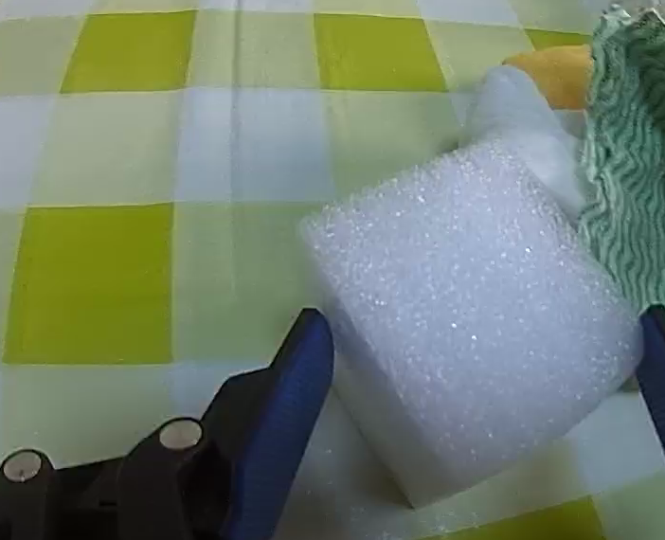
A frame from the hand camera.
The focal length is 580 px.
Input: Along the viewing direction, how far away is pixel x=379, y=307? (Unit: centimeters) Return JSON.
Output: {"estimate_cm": 10.6}
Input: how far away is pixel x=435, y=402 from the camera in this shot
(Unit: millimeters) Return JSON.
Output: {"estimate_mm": 100}
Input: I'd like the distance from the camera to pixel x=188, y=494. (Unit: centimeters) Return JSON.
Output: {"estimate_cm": 7.7}
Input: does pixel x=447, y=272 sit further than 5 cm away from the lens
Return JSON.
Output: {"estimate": true}
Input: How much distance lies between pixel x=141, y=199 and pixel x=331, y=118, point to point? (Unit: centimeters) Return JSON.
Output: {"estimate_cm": 8.1}
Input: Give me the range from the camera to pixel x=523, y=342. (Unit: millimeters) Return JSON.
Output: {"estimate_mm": 104}
